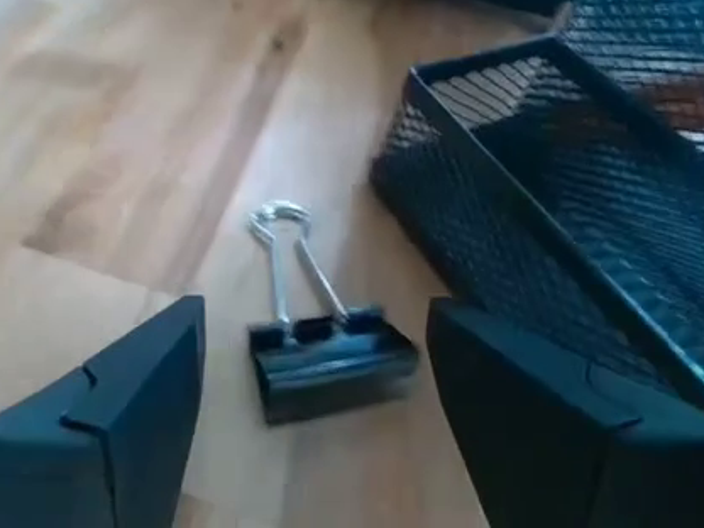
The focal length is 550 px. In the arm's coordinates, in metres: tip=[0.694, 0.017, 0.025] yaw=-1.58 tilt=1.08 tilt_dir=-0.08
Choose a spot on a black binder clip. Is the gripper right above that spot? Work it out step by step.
Black binder clip: pixel (334, 354)
Spot straight below the gripper: (312, 349)
Gap right in the picture ≈ 0.004 m
Gap up in the picture ≈ -0.001 m
Picture right, in the arm's axes = (cos(yaw), sin(yaw)) = (cos(-1.58), sin(-1.58)) = (-0.009, -1.000)
Picture up, in the arm's axes = (-sin(yaw), cos(yaw)) = (1.000, -0.009)
Move = gap right × picture right + gap up × picture up = 0.004 × (-0.009, -1.000) + (-0.001) × (1.000, -0.009) = (-0.001, -0.004) m
Goal = tip + move = (0.694, 0.017) + (-0.001, -0.004) = (0.693, 0.013) m
Distance to move = √((-0.001)² + (-0.004)²) = 0.004 m
Lined up (within 0.02 m)? 0.004 < 0.02, so yes
